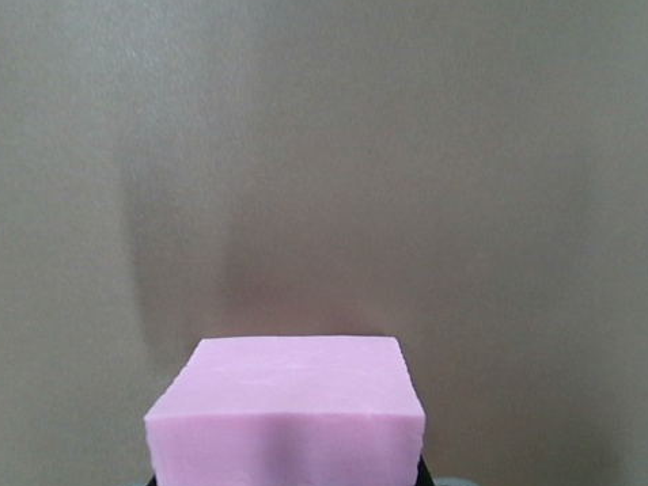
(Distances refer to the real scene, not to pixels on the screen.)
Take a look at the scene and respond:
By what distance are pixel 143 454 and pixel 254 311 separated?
6.1cm

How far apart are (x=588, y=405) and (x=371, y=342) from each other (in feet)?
0.273

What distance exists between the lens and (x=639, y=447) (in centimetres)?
18.2

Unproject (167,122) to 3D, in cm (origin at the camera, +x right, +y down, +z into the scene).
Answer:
(-4.7, -3.6, 15.9)

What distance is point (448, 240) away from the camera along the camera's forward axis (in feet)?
0.552

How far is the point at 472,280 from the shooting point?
170mm

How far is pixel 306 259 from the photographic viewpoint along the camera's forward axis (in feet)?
0.547

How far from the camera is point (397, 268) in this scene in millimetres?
169

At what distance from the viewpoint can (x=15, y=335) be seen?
16.5cm

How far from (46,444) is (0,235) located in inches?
2.72

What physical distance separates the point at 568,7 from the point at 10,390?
0.212m

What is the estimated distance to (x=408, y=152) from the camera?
0.537ft

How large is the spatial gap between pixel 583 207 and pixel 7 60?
0.181 m

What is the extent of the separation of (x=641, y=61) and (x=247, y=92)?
123mm

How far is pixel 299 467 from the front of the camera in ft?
0.384

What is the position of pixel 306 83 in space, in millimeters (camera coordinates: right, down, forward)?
(-5, -48, 159)

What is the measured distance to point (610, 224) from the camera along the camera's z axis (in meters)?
0.170

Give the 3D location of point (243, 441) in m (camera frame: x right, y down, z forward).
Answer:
(-0.018, 0.044, 0.115)
